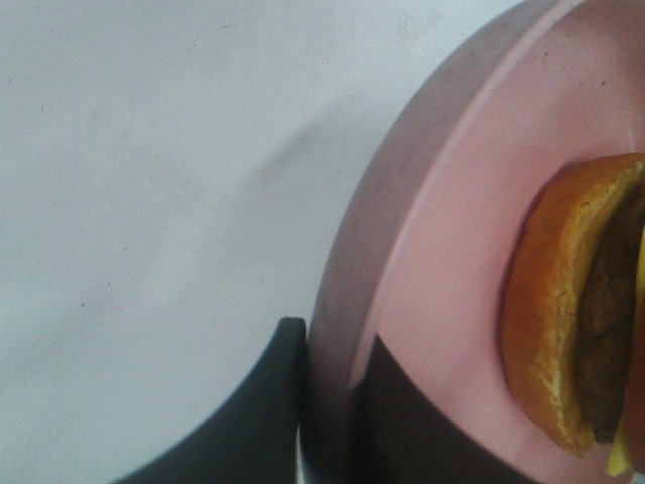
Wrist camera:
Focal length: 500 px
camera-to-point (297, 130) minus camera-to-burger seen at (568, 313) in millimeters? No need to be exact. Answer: 124 mm
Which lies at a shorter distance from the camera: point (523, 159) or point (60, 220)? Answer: point (523, 159)
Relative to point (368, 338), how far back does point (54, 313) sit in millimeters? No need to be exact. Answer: 115 mm
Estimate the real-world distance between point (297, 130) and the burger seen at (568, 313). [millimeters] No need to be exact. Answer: 166 mm
